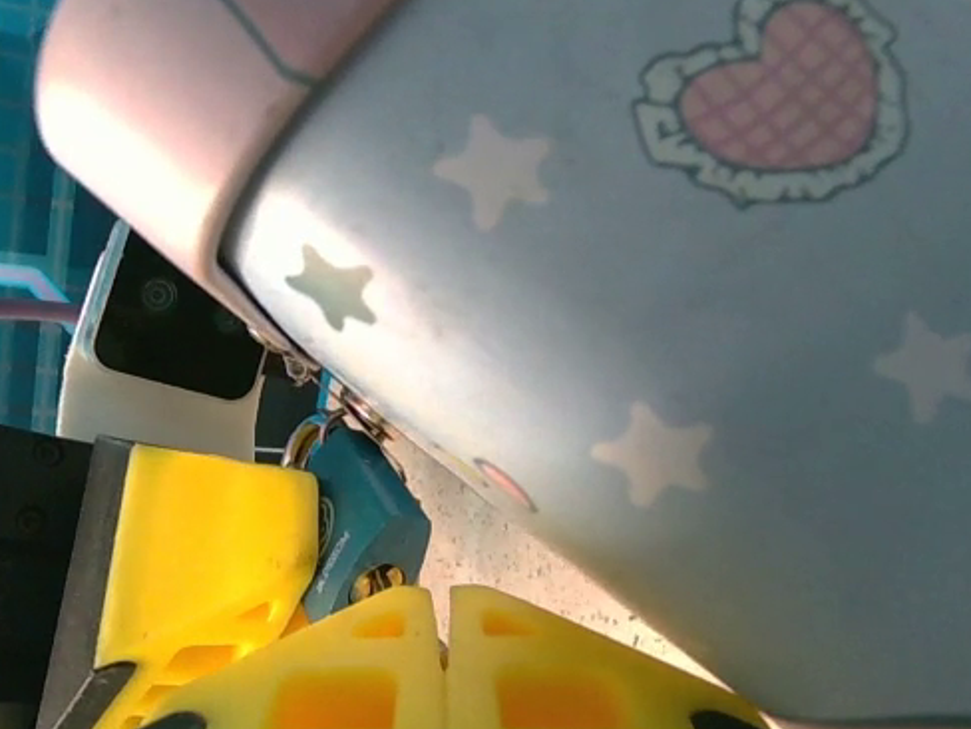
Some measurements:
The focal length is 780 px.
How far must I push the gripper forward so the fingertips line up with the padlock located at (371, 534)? Approx. 0.6 inches.
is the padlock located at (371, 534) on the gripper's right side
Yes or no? no
